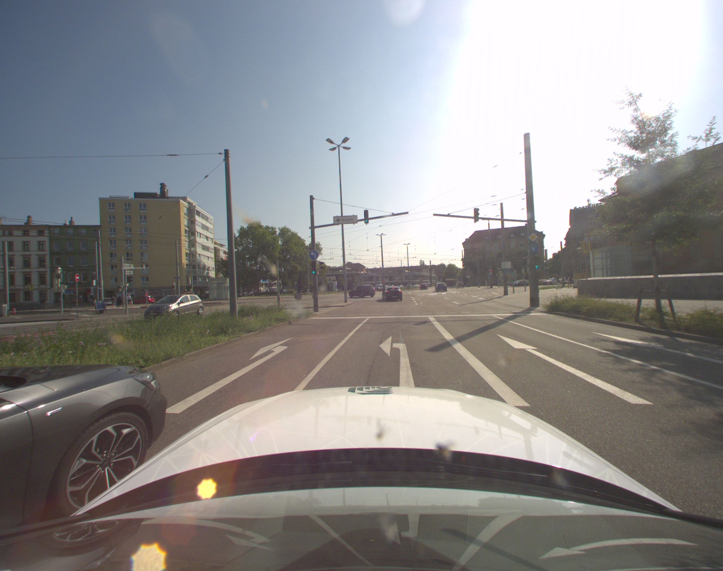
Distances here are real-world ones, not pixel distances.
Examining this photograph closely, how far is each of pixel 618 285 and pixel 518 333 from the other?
16.8 metres

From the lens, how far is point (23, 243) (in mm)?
55865

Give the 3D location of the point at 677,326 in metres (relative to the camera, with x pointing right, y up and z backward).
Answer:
(8.99, -1.22, -7.83)

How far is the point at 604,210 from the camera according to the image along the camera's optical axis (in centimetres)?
976

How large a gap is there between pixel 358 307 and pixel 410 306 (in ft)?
13.1

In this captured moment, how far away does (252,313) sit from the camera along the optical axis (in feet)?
41.6

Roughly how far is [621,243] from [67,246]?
86983 mm

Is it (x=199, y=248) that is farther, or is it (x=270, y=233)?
(x=270, y=233)

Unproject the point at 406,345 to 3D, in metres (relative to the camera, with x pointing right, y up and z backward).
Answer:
(1.01, -1.54, -6.90)

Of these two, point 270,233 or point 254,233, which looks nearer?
point 254,233

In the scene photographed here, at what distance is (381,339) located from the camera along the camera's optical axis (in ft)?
25.2

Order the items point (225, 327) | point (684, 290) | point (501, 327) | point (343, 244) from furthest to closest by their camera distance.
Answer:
point (343, 244)
point (684, 290)
point (501, 327)
point (225, 327)

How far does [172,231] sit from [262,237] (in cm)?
1883

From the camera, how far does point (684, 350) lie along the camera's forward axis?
228 inches

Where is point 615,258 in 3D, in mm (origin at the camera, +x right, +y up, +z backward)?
(23610, 2345, -25632)

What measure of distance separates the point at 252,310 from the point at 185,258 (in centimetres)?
6285

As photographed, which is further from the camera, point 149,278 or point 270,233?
point 270,233

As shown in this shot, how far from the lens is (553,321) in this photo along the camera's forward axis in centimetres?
1064

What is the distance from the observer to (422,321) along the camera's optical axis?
452 inches

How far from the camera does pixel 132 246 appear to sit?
59.2 m

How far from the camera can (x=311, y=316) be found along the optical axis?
549 inches

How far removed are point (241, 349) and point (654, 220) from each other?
43.3 ft

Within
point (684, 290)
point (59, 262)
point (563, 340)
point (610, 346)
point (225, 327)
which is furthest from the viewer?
point (59, 262)
